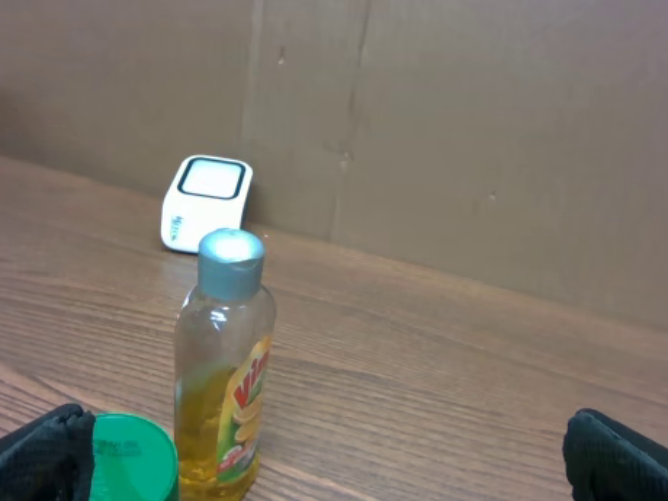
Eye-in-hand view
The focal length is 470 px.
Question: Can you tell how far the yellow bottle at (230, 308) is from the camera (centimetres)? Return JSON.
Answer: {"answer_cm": 22.3}

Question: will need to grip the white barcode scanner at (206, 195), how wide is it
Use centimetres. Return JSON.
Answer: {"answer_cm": 9.0}

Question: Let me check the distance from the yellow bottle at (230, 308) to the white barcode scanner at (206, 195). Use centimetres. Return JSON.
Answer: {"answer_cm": 35.9}

